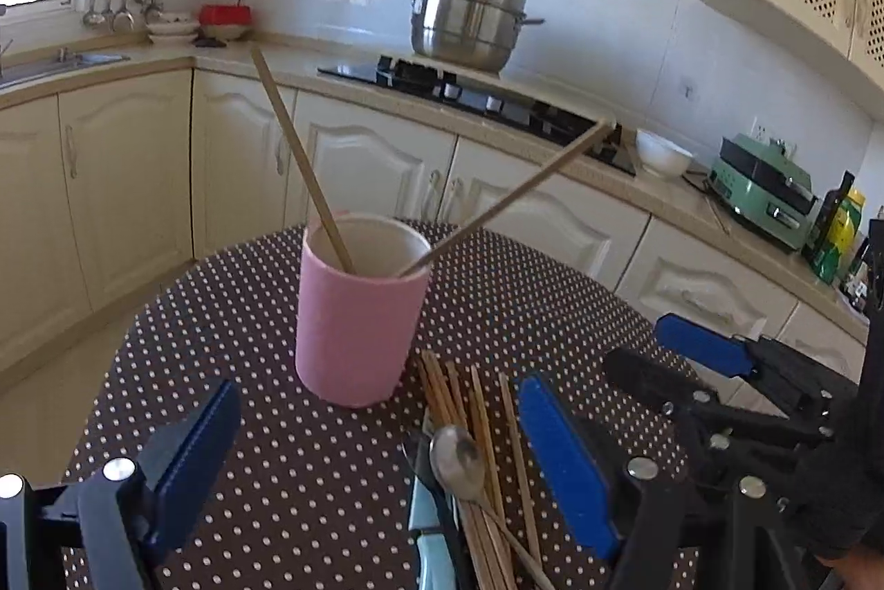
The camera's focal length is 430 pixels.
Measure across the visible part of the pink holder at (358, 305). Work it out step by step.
Real span: about 13.1 cm
Edges: (352, 408), (370, 215)
Span in the image = sqrt((370 - 352)^2 + (408 - 215)^2) = 194 px
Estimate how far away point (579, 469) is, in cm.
8.2
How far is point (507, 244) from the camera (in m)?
0.539
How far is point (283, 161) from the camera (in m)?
1.056
